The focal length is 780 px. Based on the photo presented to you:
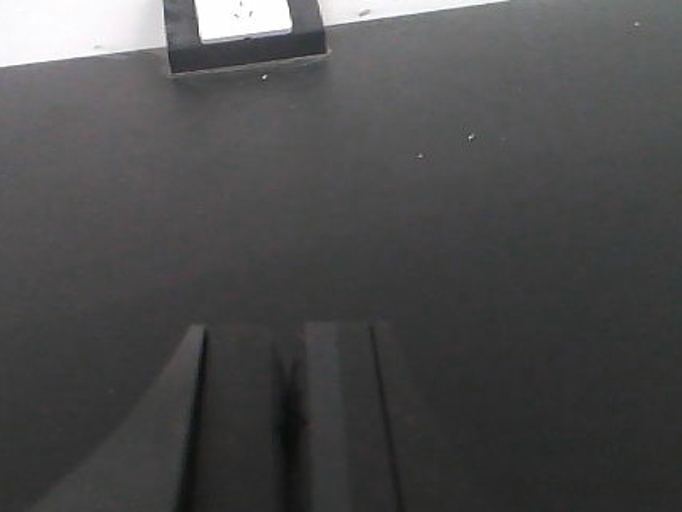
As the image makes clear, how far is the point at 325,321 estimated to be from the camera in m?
0.396

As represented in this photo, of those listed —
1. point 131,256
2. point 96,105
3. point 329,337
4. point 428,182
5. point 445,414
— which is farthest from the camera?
point 96,105

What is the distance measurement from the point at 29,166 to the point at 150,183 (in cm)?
10.6

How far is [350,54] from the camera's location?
0.723 m

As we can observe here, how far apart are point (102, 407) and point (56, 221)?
183 millimetres

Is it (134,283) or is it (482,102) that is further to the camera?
(482,102)

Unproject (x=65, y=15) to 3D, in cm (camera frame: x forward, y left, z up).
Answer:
(74.9, 27.3, 23.9)

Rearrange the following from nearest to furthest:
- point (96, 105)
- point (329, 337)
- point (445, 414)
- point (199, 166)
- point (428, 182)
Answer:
point (329, 337)
point (445, 414)
point (428, 182)
point (199, 166)
point (96, 105)

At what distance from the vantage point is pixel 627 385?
1.153ft

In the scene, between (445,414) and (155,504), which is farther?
(445,414)

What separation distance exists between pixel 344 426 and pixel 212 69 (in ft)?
2.163

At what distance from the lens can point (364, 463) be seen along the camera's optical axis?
0.291 feet

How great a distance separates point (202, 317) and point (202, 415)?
1.033ft

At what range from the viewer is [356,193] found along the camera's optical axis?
19.84 inches

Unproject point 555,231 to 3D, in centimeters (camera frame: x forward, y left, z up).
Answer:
(45.3, -12.0, 1.4)

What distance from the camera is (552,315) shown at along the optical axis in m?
0.391

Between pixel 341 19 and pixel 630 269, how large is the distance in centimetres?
48.6

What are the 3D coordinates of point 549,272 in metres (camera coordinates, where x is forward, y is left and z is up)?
(0.420, -0.108, -0.008)

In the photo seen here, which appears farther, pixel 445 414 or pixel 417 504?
pixel 445 414

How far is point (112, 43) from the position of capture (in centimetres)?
77.3

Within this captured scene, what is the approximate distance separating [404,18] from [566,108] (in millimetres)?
274

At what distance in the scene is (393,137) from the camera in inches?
22.47

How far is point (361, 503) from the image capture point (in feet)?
0.273
